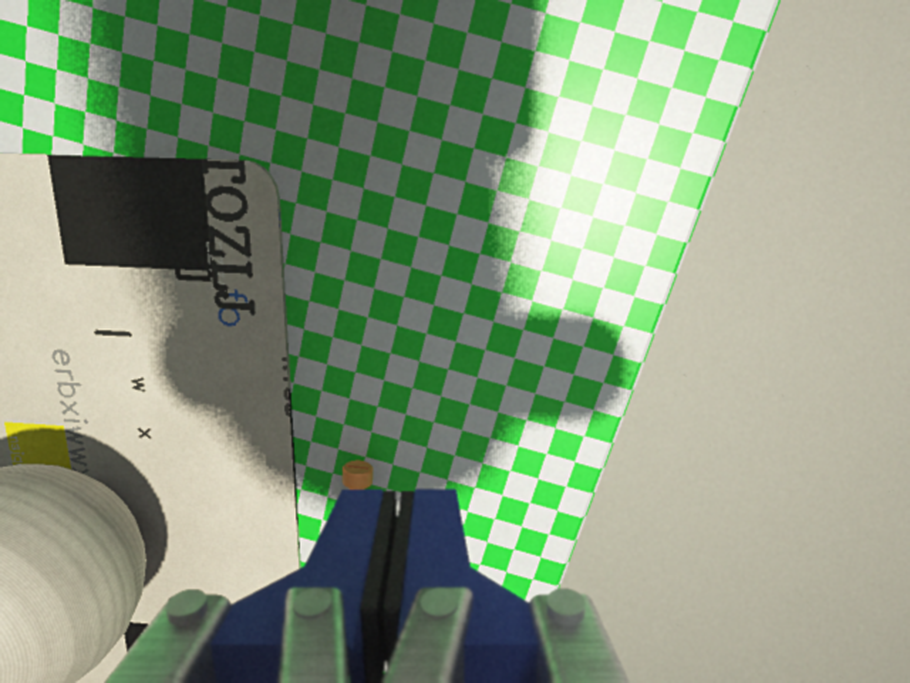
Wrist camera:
**Question:** How far is it, along the gripper's heading, from the fingertips to the ball in metres?
**Answer:** 0.045

**Question:** Can you tell me the distance from the gripper's fingers to the spot at [169, 215] in metres?
**Answer:** 0.124

**Question:** Teleop check: in the wrist view, should I jog up or down to line up with the ball, and how far in metres? Use signs: + is up.
**Answer:** -0.046

